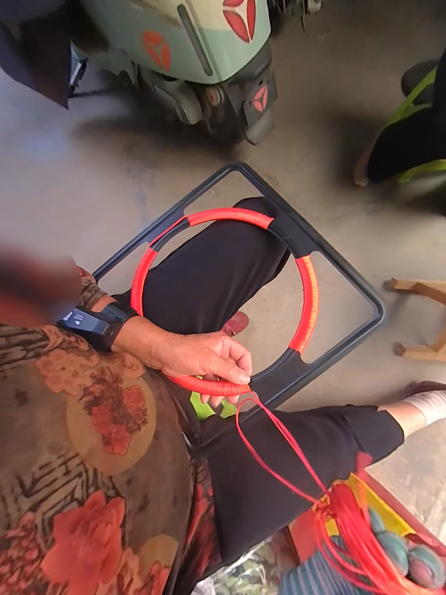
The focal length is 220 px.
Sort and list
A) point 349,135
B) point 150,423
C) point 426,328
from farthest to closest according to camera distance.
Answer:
point 349,135, point 426,328, point 150,423

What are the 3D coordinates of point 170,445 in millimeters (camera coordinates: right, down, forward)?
(-58, 166, 248)

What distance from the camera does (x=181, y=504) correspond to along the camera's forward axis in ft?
0.771

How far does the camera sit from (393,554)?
0.152 m

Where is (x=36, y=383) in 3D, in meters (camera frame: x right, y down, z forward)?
(-0.145, 0.067, 0.172)

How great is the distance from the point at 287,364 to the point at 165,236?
0.266 m

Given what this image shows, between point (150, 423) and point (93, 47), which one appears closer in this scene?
point (150, 423)

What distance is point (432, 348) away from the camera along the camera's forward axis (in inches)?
27.03

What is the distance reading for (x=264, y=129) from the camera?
791mm

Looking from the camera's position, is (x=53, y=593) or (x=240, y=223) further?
(x=240, y=223)

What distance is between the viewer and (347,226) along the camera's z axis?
0.847m

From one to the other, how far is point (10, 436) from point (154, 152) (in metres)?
1.165

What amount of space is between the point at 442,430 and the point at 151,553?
2.819 ft

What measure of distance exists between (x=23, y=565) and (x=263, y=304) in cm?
71.0

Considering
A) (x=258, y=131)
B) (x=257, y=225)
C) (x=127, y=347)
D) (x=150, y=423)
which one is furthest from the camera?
(x=258, y=131)

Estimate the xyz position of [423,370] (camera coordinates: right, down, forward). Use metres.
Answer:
(0.649, 0.235, 0.713)

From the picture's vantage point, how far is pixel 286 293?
0.757 meters

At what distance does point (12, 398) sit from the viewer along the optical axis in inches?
6.26

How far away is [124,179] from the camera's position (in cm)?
107.4

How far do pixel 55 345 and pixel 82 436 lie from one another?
81 mm

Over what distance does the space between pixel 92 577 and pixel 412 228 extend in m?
1.189

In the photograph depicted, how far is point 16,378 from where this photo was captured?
6.50 inches

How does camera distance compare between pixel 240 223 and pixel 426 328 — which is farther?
pixel 426 328
